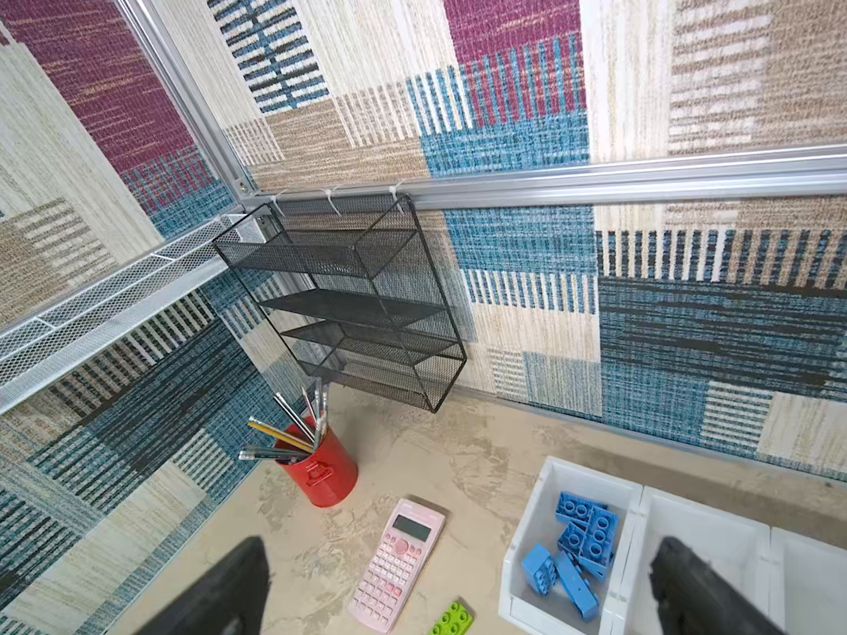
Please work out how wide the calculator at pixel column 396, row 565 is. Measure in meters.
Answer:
Maybe 0.072 m.
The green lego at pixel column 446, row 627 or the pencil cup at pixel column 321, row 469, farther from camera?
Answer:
That's the pencil cup.
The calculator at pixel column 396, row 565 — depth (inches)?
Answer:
21.3 in, roughly.
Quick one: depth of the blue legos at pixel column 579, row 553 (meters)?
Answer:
The blue legos at pixel column 579, row 553 sits about 0.457 m away.
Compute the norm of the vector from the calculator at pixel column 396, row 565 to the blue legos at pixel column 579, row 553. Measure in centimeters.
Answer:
They're about 25.0 cm apart.
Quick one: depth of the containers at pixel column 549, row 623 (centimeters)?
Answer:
It's about 42.3 cm away.
